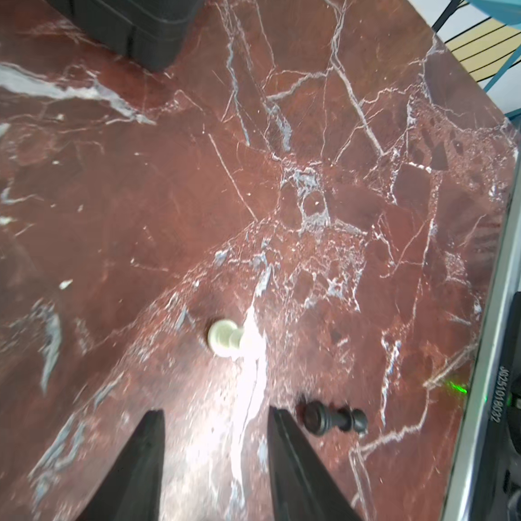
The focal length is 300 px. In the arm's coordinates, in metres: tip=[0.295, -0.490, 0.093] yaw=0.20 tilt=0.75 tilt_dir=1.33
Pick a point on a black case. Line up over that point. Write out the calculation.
Black case: pixel (137, 18)
Spot straight below the gripper: (164, 376)
Offset right in the image: about -0.028 m
Offset up in the image: about 0.163 m
Image right, in the arm's axes = (cos(yaw), sin(yaw)) = (cos(0.20), sin(0.20)) = (0.980, 0.199)
Image up, in the arm's axes = (-sin(yaw), cos(yaw)) = (-0.199, 0.980)
Move = offset right * image right + offset up * image up = -0.028 * (0.980, 0.199) + 0.163 * (-0.199, 0.980) = (-0.060, 0.154) m
Goal = tip + move = (0.295, -0.490) + (-0.060, 0.154) = (0.235, -0.336) m
Length of the move = sqrt((-0.060)^2 + 0.154^2) = 0.165 m
Lined up already (within 0.02 m)? 0.165 >= 0.02, so no
